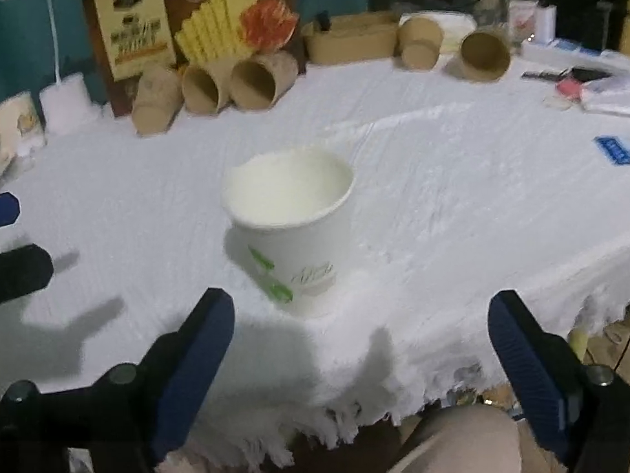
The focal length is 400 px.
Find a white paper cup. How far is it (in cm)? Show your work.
Location: (286, 204)
Edge pixels: (271, 153), (333, 280)
Span in the image = √((333 − 271)² + (280 − 153)²) = 141 px
Real span ≈ 8.9 cm
Distance = focal length × real span / span in the image = 400 × 8.9 / 141 = 25.2 cm
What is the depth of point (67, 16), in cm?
55.8
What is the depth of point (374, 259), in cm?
29.3
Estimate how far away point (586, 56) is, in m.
0.539
